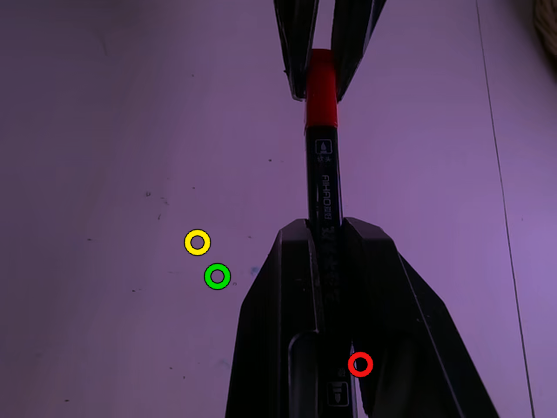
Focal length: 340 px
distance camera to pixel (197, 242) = 7 in
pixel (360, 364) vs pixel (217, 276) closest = pixel (360, 364)
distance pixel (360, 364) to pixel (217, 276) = 5 in
